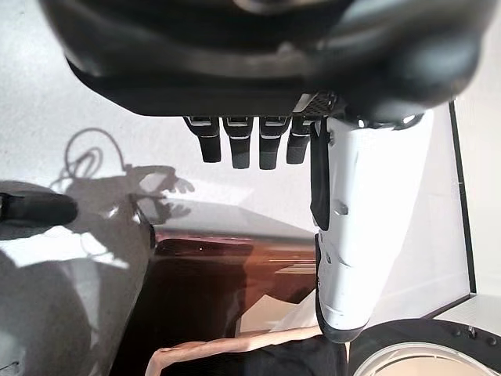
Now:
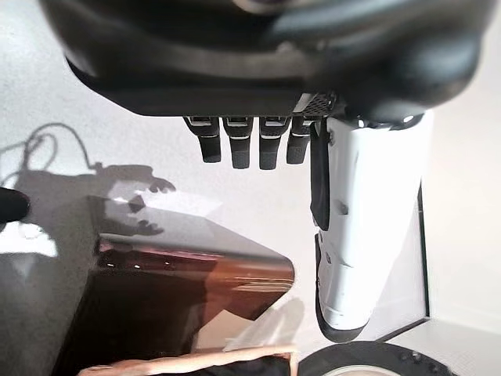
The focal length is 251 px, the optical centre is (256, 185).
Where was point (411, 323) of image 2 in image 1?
[456, 299]
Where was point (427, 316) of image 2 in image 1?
[472, 292]
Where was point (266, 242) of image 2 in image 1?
[299, 226]
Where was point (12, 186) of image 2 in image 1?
[59, 191]
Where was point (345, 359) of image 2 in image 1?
[395, 337]
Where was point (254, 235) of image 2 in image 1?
[286, 220]
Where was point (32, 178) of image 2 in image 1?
[77, 182]
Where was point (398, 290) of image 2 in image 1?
[441, 267]
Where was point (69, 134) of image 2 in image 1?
[104, 138]
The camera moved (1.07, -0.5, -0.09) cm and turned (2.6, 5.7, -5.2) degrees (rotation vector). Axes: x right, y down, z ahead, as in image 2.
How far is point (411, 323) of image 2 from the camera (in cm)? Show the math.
Same point in image 1: (456, 299)
Lens distortion: small
Without the rotation = (456, 299) rotated by (-2.6, -5.7, 5.2) degrees = (411, 321)
Disparity in y = 321 − 323 = -2 px, too small to triangulate
Depth by eye ≈ 136.6 cm
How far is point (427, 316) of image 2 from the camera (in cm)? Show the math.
Same point in image 1: (472, 292)
Lens distortion: small
Without the rotation = (472, 292) rotated by (-2.6, -5.7, 5.2) degrees = (426, 314)
Disparity in y = 314 − 316 = -2 px, too small to triangulate
Depth by eye ≈ 146.0 cm
